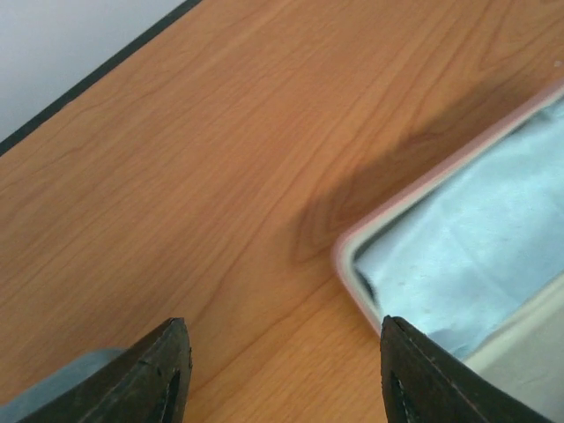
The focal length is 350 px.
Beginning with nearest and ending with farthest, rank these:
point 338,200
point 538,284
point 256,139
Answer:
point 538,284 → point 338,200 → point 256,139

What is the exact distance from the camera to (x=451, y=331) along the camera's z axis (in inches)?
5.95

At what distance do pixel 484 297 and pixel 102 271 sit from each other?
0.199 metres

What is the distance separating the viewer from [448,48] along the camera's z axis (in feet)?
0.730

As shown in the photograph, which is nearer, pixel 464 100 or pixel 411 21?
pixel 464 100

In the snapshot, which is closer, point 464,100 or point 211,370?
point 211,370

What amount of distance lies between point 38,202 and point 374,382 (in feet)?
0.740

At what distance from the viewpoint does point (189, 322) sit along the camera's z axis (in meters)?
0.182

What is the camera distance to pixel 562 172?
0.529ft

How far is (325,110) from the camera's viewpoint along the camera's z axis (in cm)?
21.7

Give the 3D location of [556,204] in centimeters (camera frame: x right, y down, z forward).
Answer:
(13.1, -0.4, 16.1)

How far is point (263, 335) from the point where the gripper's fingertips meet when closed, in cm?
8.5

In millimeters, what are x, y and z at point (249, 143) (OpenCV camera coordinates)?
(-18, -43, 216)

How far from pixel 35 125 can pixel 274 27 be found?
19.4cm

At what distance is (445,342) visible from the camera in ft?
0.491

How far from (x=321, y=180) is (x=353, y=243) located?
6.3cm

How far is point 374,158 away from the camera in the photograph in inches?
7.93

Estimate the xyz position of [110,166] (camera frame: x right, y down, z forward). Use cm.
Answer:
(-10.9, -3.0, 22.2)

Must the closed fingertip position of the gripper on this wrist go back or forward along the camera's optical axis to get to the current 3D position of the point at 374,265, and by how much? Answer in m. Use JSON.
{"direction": "forward", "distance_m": 0.049}

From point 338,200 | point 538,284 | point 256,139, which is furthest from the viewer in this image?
point 256,139

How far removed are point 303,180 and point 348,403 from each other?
0.385 feet

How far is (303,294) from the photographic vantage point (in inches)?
7.06

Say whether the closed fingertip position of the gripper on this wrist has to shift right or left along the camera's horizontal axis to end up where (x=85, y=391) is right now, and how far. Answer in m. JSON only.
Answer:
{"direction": "left", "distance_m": 0.034}

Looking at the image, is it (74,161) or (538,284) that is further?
(74,161)

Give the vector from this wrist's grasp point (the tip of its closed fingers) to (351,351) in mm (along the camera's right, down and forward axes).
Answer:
(34, 33, 72)

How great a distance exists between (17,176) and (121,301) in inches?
4.78

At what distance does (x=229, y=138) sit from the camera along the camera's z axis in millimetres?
218
